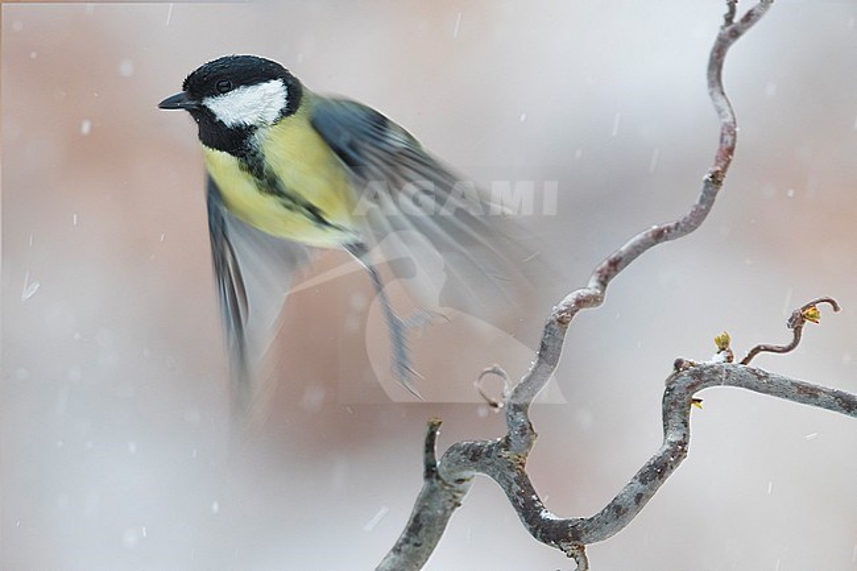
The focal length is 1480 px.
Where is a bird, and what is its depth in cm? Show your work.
Position in the image: (332, 203)
Opposite edges: (158, 106), (520, 301)
Span in the image = √((520 - 158)² + (301 - 106)²) = 411 px
True span ≈ 9.4 cm
Depth = focal length × true span / span in the image = 1480 × 9.4 / 411 = 33.8 cm
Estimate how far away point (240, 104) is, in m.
0.338
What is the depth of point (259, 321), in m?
0.341
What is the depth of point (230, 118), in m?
0.339
